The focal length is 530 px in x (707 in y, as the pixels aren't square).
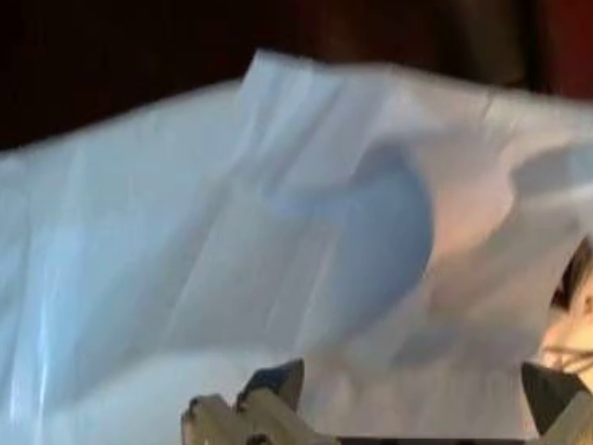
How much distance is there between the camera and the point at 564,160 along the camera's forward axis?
0.244 meters

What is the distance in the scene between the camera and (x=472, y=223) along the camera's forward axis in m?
0.240

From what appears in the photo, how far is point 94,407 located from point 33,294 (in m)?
0.067

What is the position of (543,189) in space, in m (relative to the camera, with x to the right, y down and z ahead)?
(0.122, -0.012, 0.243)

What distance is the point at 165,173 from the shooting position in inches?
12.41

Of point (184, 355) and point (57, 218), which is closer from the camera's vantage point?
point (184, 355)

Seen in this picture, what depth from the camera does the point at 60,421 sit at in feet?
1.042

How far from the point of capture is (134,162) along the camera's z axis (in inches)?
12.75

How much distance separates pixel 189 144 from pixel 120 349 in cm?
9.2

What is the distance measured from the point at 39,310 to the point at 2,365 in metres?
0.030

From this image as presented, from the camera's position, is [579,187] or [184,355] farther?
[184,355]

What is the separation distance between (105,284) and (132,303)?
0.072 ft

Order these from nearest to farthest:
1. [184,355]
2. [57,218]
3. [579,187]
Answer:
[579,187] < [184,355] < [57,218]

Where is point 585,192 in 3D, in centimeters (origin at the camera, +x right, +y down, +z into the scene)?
(14.4, -1.1, 24.1)

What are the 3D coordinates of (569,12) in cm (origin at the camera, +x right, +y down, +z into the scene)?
(15.1, -8.8, 26.8)

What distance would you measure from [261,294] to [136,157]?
0.101m

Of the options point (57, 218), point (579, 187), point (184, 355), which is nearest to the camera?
point (579, 187)

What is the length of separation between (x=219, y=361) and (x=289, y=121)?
10.1 centimetres

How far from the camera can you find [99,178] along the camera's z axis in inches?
13.10

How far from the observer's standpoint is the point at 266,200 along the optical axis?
0.947 ft

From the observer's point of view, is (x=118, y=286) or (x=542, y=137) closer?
(x=542, y=137)

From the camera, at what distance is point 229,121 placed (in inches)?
11.52

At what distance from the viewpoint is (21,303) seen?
33.9cm
